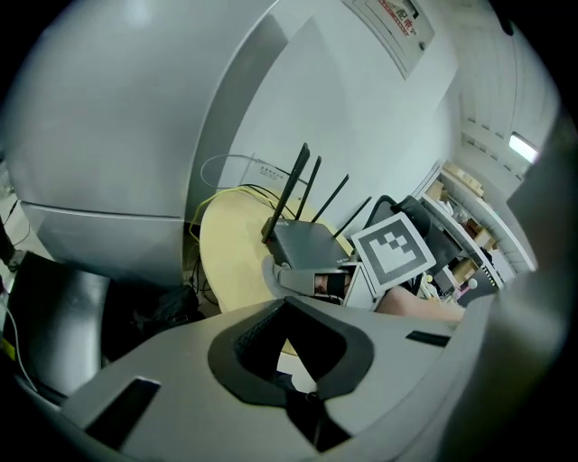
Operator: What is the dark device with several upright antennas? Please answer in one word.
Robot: Router
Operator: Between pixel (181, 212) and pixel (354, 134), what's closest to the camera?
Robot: pixel (181, 212)
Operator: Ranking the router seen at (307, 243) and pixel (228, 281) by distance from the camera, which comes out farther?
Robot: router seen at (307, 243)
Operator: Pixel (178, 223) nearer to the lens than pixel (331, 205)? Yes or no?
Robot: yes
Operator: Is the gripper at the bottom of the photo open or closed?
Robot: It is open
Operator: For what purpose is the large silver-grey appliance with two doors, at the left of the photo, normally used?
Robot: Keeping food cold
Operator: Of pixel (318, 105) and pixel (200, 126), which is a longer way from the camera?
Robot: pixel (318, 105)
